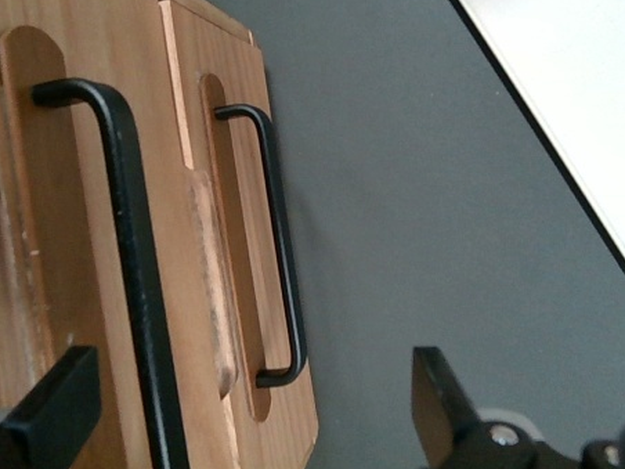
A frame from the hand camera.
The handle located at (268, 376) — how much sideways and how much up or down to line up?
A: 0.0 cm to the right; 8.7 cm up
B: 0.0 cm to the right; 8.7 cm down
B
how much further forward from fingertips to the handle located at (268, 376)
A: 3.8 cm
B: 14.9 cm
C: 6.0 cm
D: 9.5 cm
B
